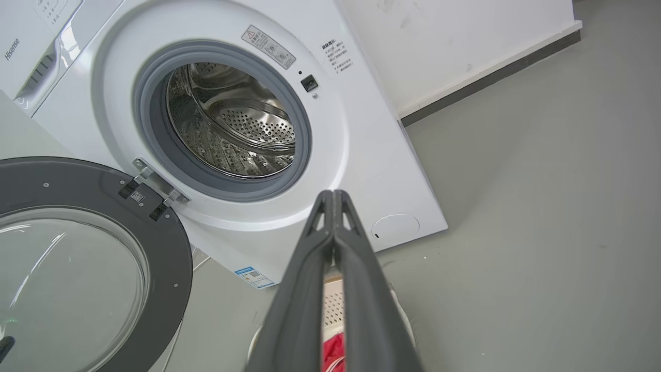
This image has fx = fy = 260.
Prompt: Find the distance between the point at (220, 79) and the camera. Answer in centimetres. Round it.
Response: 80

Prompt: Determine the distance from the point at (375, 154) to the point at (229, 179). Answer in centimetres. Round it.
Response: 37

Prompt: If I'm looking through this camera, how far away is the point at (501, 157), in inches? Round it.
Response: 28

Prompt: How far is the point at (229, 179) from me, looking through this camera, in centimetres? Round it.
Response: 64

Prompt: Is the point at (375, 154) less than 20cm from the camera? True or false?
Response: false

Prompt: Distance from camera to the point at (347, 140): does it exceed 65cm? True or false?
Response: false

